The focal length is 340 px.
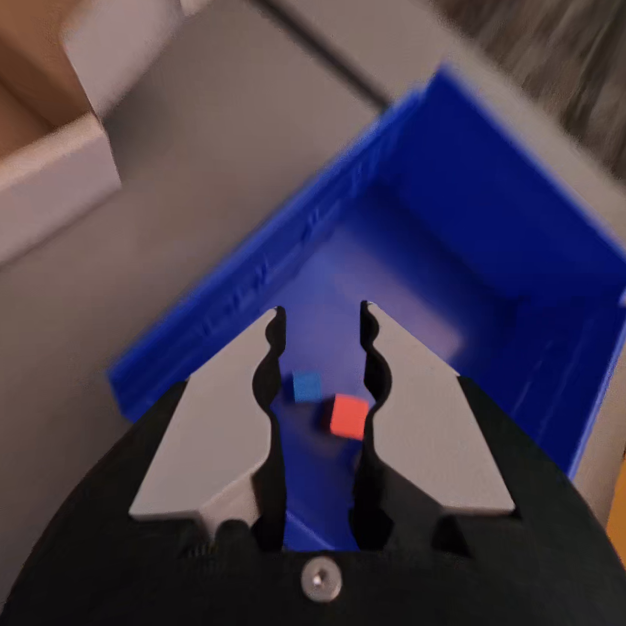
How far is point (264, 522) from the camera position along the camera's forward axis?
0.17 metres

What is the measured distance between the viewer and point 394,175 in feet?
1.05

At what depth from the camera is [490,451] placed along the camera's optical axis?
70 millimetres

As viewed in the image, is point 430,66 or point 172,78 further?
point 430,66

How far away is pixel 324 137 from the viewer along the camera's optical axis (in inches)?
13.13

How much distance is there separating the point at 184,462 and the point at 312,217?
6.73 inches

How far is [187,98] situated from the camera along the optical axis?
1.001 feet

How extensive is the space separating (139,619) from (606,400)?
44.3 centimetres

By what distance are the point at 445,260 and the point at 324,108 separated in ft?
0.60

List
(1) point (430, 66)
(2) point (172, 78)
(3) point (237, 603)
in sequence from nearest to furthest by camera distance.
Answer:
(3) point (237, 603), (2) point (172, 78), (1) point (430, 66)

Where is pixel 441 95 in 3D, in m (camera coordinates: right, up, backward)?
(0.092, 0.152, -0.255)

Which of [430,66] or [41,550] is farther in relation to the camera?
[430,66]

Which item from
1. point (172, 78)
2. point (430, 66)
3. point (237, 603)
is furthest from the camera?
point (430, 66)

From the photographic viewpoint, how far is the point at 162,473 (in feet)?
0.22

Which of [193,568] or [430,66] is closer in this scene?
[193,568]

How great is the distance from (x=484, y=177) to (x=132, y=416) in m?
0.29

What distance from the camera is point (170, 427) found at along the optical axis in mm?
79

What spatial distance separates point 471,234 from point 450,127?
91mm

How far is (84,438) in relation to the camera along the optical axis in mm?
215

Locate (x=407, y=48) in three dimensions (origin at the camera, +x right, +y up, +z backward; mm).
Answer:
(105, 286, -398)

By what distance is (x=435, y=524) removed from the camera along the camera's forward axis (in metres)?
0.06

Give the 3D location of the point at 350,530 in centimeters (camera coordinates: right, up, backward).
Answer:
(2.8, -15.9, -23.6)

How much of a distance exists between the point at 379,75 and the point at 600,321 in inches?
12.44
